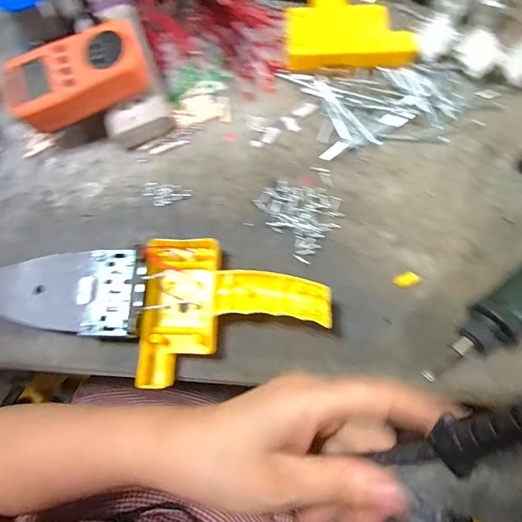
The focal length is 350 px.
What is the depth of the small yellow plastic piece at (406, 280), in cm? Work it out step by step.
Edges: (394, 284), (418, 275)
True size ≈ 2.4 cm
Size in pixels = √((418 - 394)² + (284 - 275)²) = 26 px
Distance from the camera = focal length · true size / size in pixels = 350 · 2.4 / 26 = 32.3 cm
